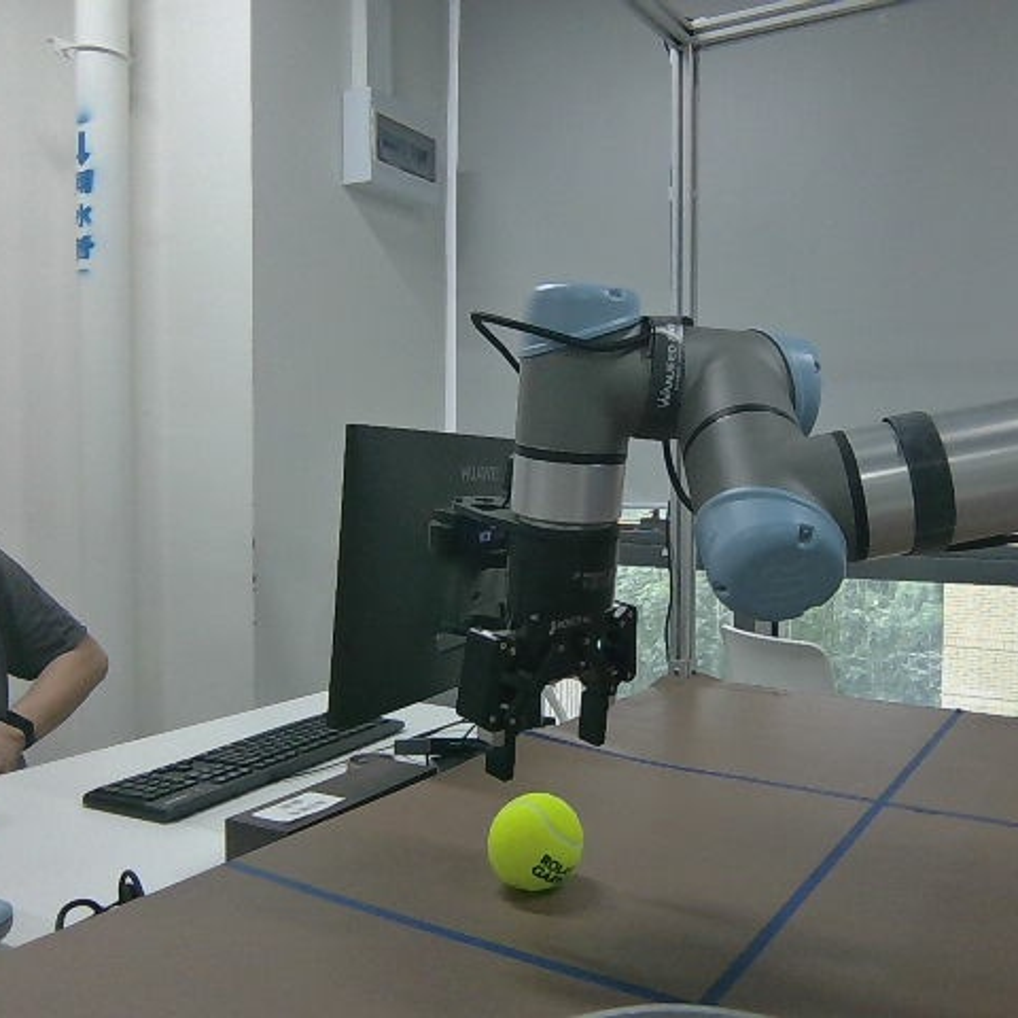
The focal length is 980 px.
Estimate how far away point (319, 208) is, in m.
2.51
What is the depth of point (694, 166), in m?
1.42
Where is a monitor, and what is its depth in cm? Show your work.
Position in the image: (397, 588)
Endpoints: (408, 705), (430, 431)
Size in pixels = √((430 - 408)² + (705 - 431)²) = 275 px
Real size ≈ 32.0 cm
Depth = focal length × real size / size in pixels = 980 × 32.0 / 275 = 114.0 cm
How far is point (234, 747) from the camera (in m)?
1.36
